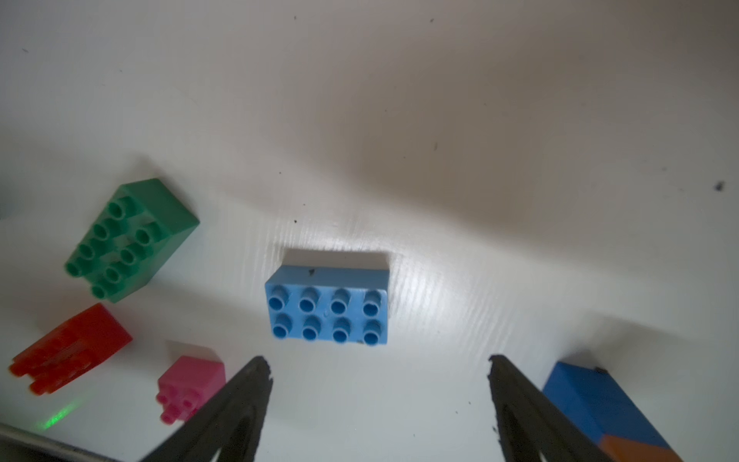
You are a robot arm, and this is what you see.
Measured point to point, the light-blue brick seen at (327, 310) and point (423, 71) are 115 millimetres apart.
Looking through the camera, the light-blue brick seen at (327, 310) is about 133 millimetres away.
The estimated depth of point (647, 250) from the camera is 130 millimetres.
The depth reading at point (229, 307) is 159 millimetres.
